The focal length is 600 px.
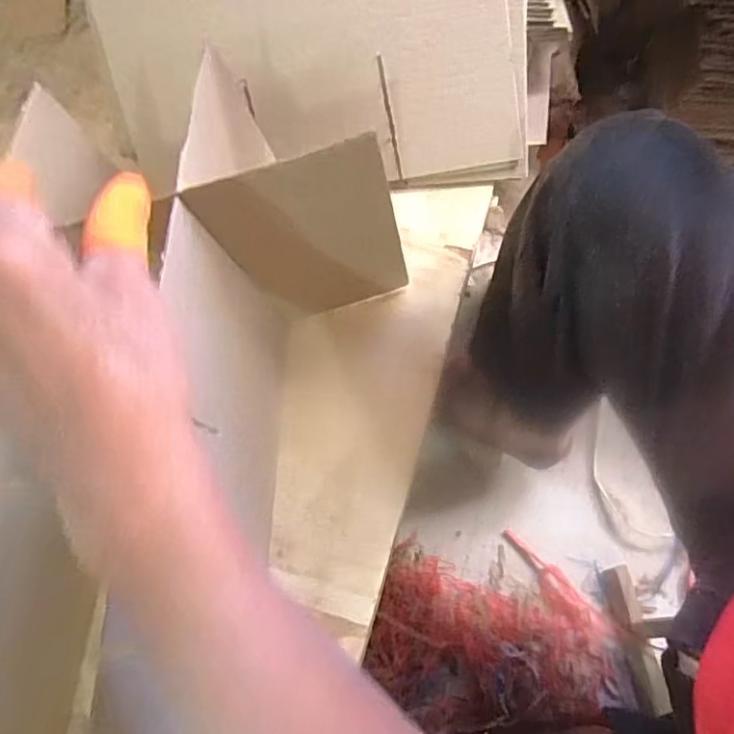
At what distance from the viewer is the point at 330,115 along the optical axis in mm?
554

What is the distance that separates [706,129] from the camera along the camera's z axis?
751mm

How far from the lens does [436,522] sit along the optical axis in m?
0.824

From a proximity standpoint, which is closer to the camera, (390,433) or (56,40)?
(390,433)

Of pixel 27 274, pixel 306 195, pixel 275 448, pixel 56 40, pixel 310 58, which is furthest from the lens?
pixel 56 40

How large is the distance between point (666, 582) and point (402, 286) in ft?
1.880

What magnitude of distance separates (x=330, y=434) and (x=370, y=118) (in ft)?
0.929

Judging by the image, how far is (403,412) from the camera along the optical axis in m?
0.514

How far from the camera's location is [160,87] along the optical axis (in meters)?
0.562

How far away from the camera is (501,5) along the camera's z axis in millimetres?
505

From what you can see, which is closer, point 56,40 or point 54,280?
point 54,280

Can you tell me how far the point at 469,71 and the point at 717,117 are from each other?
43.3 centimetres

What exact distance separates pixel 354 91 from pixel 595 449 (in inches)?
22.37

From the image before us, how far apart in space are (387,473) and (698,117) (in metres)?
0.644

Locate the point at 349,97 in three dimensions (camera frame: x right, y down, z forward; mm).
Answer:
(-9, -238, 548)

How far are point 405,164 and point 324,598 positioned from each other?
1.245ft

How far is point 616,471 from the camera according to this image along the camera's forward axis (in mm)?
813

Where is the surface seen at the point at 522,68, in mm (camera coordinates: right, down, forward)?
(142, -263, 520)

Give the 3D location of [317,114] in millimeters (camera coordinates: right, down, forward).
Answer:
(-37, -224, 555)

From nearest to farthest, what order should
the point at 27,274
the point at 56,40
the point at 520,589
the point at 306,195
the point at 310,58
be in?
the point at 27,274 → the point at 306,195 → the point at 310,58 → the point at 56,40 → the point at 520,589

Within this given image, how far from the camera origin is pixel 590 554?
792mm

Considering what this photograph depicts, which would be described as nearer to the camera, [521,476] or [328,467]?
[328,467]

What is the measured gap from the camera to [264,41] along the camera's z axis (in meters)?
0.535
